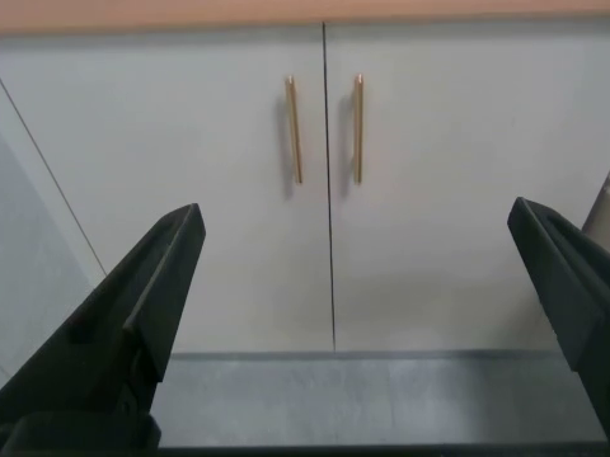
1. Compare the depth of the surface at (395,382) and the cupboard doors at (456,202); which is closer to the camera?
The cupboard doors at (456,202)
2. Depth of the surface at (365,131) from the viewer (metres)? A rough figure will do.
0.54 metres
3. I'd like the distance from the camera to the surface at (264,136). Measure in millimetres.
549 millimetres
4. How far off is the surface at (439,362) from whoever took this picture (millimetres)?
975 millimetres
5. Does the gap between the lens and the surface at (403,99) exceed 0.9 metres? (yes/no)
No
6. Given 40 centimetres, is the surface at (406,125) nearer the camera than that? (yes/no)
No
